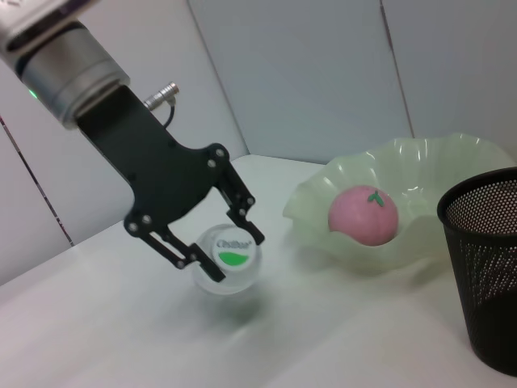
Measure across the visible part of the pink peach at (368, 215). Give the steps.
True size ~ 6.4 cm
Opposite edges: (334, 201), (397, 228)
Size in pixels = sqrt((397 - 334)**2 + (228 - 201)**2) = 69 px
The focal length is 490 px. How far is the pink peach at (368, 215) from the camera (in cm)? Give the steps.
Depth = focal length * true size / size in pixels = 490 * 6.4 / 69 = 45.4 cm
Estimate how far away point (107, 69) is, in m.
0.312
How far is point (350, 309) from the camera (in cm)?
41.1
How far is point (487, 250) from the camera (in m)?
0.267
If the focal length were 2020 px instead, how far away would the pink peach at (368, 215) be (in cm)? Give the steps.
Depth = focal length * true size / size in pixels = 2020 * 6.4 / 69 = 187.4 cm
